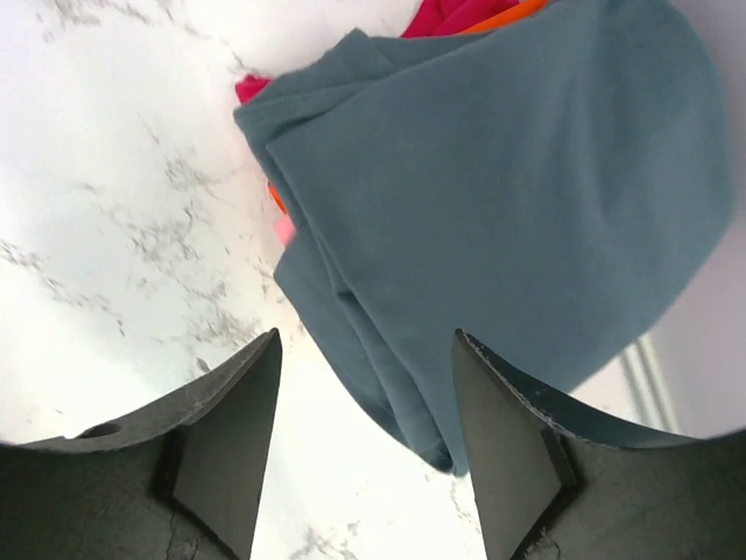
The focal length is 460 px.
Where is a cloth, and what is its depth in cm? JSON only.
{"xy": [529, 201], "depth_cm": 24.0}
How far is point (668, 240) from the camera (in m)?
0.258
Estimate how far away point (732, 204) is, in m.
0.271
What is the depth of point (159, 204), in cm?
28.4
